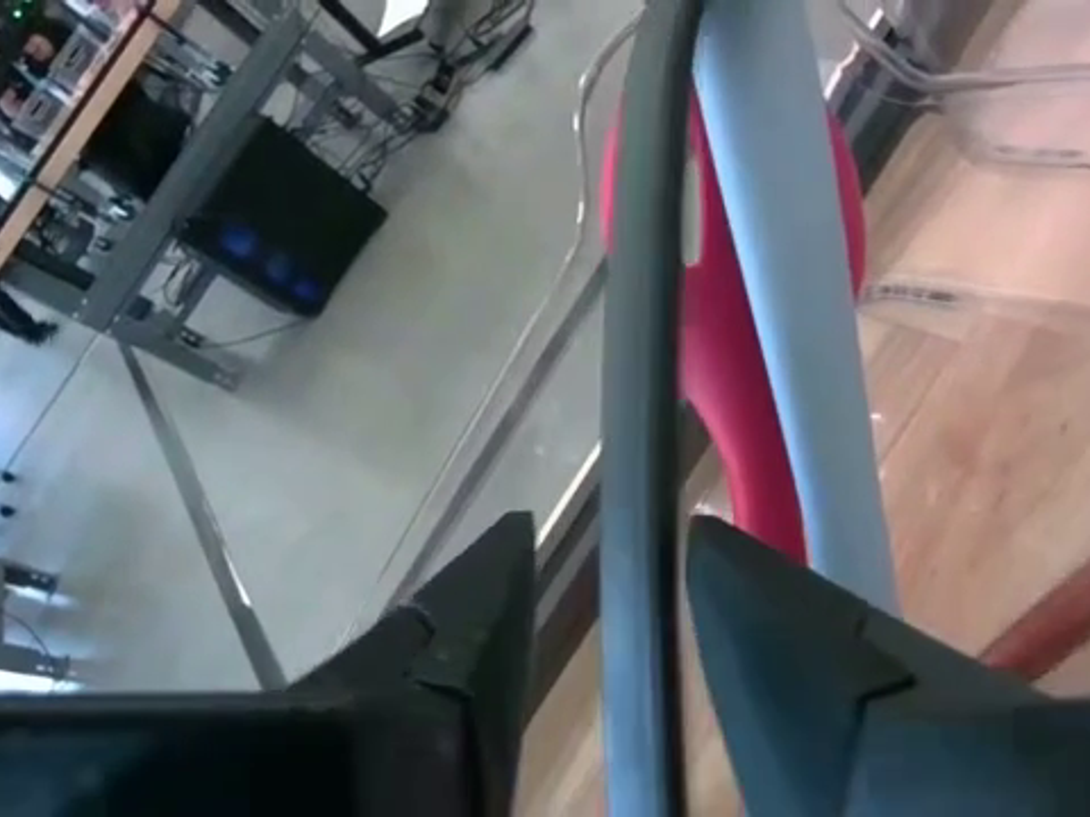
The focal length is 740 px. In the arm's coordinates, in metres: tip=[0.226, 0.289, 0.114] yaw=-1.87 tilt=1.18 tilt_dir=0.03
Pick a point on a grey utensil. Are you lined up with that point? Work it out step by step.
Grey utensil: at (791, 341)
Where the gripper would land, going straight down: (868, 723)
Offset right in the picture ~ 0.032 m (measured parallel to the ground, though from here the point appears left of the landing spot)
Offset up in the picture ~ 0.029 m
Picture right, in the arm's axes = (cos(yaw), sin(yaw)) = (cos(-1.87), sin(-1.87)) = (-0.295, -0.956)
Picture up, in the arm's axes = (-sin(yaw), cos(yaw)) = (0.956, -0.295)
Move = offset right * picture right + offset up * picture up = 0.032 * (-0.295, -0.956) + 0.029 * (0.956, -0.295) = (0.018, -0.039) m
Goal = tip + move = (0.226, 0.289) + (0.018, -0.039) = (0.244, 0.250) m
Length of the move = sqrt(0.018**2 + (-0.039)**2) = 0.043 m
Lined up (within 0.02 m)? 0.043 >= 0.02, so no
